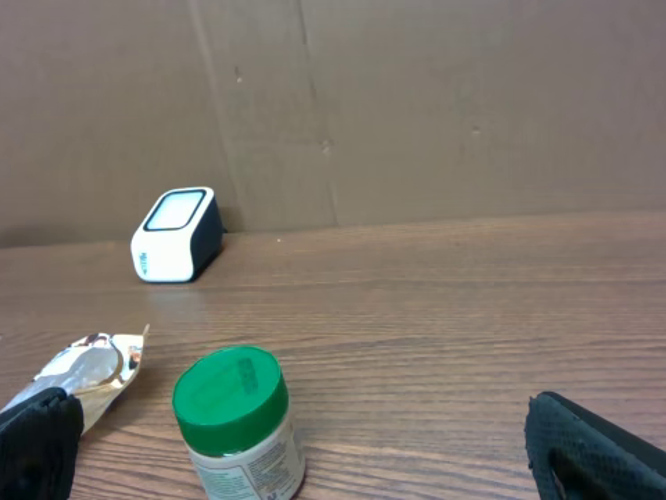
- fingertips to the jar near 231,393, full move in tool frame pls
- Left: 1.9 in, down: 4.4 in, forward: 5.0 in.
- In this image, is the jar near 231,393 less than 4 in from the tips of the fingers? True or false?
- False.
